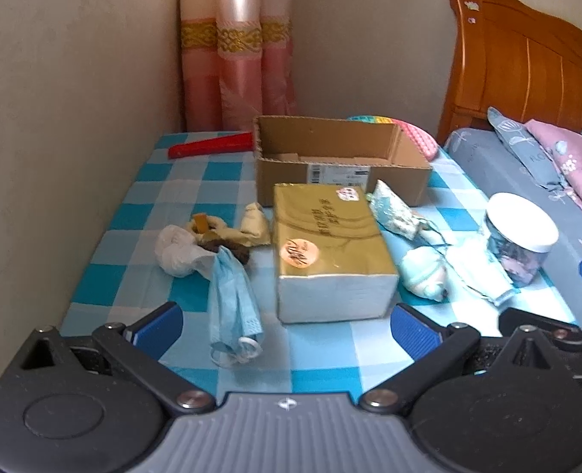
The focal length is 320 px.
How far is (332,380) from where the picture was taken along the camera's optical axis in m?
0.231

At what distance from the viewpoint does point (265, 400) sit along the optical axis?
0.060m

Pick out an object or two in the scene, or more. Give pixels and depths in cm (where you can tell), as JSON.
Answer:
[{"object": "pop-it mat", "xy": [415, 137]}, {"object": "cardboard box", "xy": [338, 165], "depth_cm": 36.4}]

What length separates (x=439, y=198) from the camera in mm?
449

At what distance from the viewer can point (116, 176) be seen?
0.378m

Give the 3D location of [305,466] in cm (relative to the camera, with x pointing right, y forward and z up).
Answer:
(0.3, 4.3, -3.8)

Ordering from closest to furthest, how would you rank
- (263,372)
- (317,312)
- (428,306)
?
1. (263,372)
2. (317,312)
3. (428,306)

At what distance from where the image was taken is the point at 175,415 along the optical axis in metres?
0.058

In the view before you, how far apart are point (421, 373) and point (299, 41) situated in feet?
4.025

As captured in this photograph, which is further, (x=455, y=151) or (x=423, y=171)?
(x=455, y=151)

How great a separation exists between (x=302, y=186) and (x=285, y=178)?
48 mm

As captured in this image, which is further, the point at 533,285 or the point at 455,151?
the point at 455,151

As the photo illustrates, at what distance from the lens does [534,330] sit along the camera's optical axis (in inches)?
3.14

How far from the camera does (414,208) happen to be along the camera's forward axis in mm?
424

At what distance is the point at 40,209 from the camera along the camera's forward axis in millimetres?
220

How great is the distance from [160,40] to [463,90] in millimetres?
1049

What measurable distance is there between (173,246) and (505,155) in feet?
3.629

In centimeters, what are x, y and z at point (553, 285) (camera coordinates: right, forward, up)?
(34.5, 31.2, -6.7)
